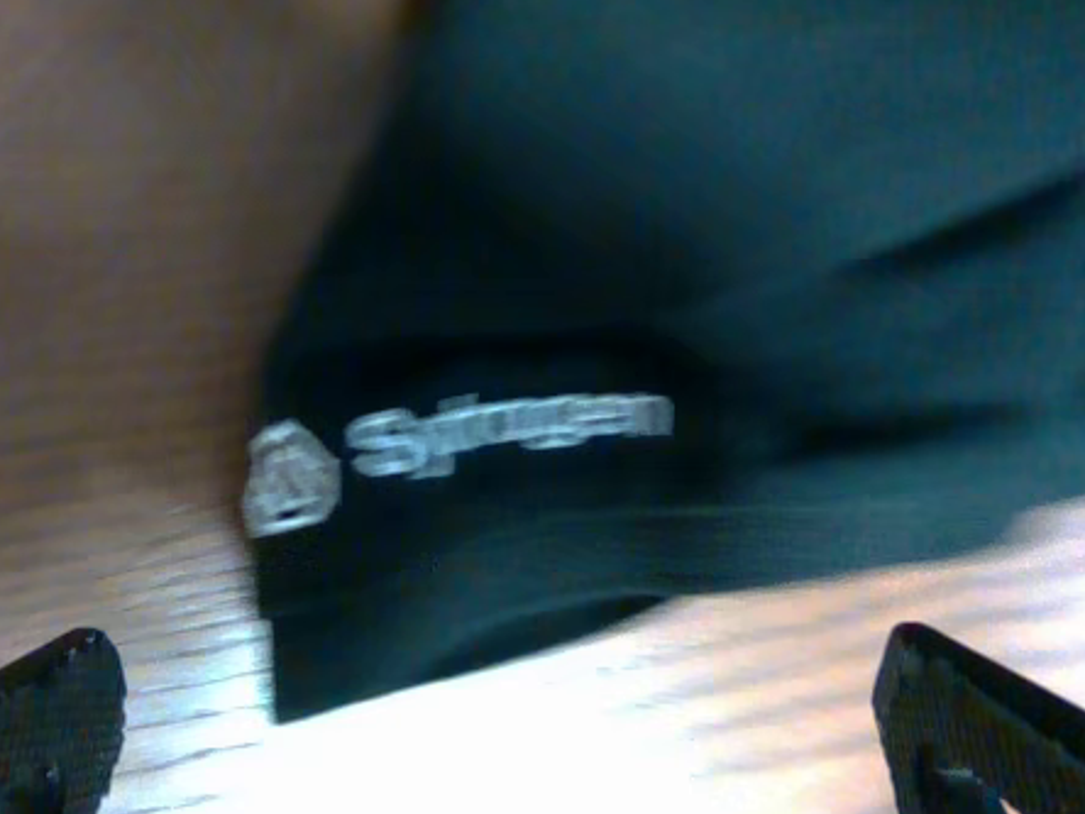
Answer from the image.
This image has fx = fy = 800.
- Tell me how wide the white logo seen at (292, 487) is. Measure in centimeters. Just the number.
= 1.3
